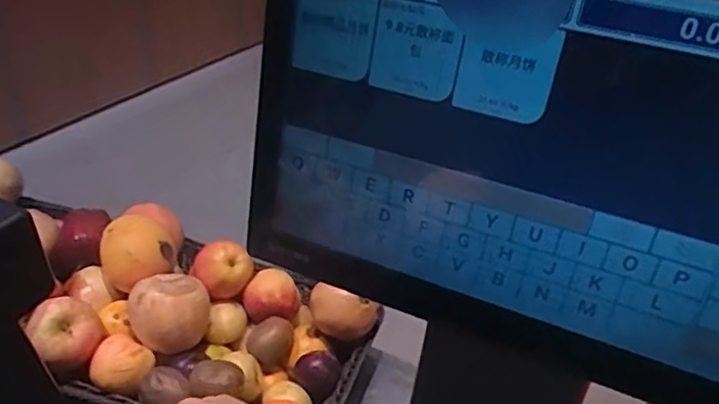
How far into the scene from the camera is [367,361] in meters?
0.83

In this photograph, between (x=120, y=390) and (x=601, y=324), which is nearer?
(x=601, y=324)

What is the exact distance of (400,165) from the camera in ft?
1.29

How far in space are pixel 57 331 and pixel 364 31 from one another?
508 mm

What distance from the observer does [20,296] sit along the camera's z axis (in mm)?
521

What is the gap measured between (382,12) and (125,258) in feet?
1.75

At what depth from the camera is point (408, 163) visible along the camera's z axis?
39.3 centimetres

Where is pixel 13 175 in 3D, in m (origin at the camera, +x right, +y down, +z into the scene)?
(-0.582, -0.044, 1.050)

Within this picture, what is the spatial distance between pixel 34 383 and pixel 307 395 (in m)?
0.28

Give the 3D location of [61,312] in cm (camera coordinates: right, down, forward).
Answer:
(-32.7, 12.2, 68.5)

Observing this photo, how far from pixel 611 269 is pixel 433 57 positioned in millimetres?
161

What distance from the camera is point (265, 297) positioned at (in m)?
0.77

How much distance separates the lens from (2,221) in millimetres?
471

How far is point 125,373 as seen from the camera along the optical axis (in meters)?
0.68

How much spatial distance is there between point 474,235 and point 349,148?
97 mm

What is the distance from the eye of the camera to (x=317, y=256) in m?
0.43

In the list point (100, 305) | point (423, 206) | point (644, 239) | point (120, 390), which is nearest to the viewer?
point (644, 239)

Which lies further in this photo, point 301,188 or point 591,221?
point 301,188

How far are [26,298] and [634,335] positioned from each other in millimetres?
469

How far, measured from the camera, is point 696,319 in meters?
0.34

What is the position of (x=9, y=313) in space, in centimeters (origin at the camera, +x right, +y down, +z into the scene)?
(-29.9, 9.6, 53.3)

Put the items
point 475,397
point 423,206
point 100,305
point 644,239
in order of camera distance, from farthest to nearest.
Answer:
point 100,305, point 475,397, point 423,206, point 644,239

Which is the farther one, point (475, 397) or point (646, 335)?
point (475, 397)
